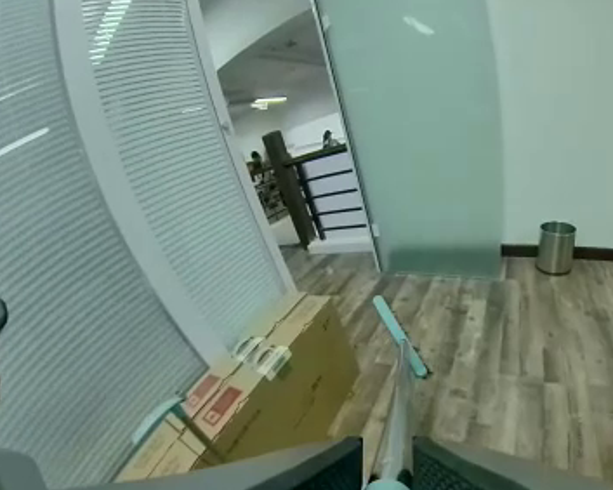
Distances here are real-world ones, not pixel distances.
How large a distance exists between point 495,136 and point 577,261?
1.066 meters

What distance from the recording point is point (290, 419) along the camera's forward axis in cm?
76.4

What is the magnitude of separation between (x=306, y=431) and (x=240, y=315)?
0.512 metres

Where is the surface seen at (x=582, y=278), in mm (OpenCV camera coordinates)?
(1644, 105, 1026)

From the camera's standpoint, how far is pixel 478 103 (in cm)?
117.2

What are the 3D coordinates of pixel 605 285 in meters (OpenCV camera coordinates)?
(1.707, 0.125, 0.890)

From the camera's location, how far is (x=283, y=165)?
265.1cm

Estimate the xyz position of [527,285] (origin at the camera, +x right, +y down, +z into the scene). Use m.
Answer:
(1.296, 0.184, 1.192)

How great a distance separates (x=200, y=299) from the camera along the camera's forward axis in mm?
917

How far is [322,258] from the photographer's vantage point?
8.760 ft

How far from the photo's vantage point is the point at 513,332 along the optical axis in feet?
3.083

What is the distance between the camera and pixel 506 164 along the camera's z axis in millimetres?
1339

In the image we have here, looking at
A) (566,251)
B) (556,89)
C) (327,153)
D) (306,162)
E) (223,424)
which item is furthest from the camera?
(306,162)

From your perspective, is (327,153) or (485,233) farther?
(327,153)

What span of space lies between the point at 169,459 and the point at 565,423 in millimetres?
1271

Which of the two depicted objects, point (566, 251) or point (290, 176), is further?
point (290, 176)

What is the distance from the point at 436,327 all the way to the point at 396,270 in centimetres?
73.7

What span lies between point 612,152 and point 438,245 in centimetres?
126.7

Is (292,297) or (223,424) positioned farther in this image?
(292,297)

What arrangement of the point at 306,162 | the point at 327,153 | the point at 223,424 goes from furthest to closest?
the point at 306,162 > the point at 327,153 > the point at 223,424

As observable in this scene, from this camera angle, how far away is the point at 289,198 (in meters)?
2.793

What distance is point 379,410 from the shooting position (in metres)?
0.892

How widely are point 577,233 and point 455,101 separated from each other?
1164mm
